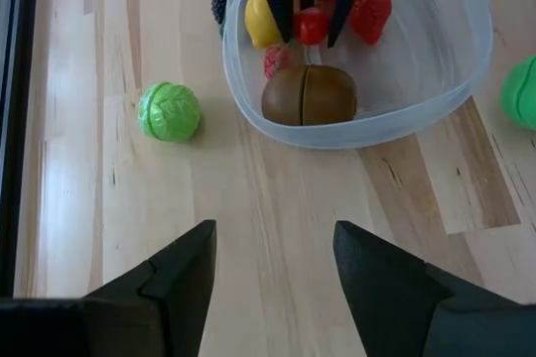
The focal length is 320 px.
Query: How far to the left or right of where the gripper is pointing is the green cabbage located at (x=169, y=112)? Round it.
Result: My estimate is 8cm to the left.
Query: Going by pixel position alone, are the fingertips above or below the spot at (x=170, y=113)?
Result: In the photo, the fingertips are below the spot at (x=170, y=113).
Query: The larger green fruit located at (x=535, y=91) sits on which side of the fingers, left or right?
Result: Right, I think.
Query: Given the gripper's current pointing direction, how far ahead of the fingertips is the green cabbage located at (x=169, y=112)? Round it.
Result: It's 16cm.
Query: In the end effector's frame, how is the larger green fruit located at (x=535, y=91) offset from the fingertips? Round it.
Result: You'd move 15cm to the right, 4cm up and 10cm forward.
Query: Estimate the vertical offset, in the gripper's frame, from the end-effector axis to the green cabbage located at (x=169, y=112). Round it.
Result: The gripper's vertical error to the green cabbage located at (x=169, y=112), expressed in its own frame, is 2cm up.
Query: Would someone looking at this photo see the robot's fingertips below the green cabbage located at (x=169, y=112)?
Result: Yes.
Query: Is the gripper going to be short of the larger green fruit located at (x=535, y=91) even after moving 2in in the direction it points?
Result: Yes
